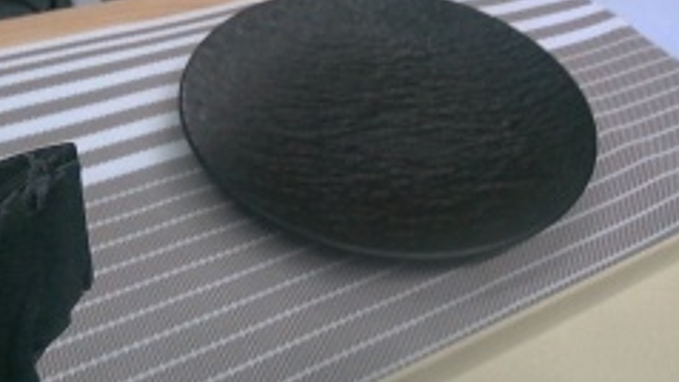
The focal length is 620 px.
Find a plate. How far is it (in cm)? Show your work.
Location: (386, 112)
Edges: (181, 102), (593, 143)
Size in the image = √((593 − 181)² + (143 − 102)²) = 414 px
True size ≈ 20.1 cm
Depth = focal length × true size ÷ size in the image = 620 × 20.1 ÷ 414 = 30.1 cm
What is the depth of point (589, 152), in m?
0.296
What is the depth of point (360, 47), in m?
0.365
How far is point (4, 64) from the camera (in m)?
0.355
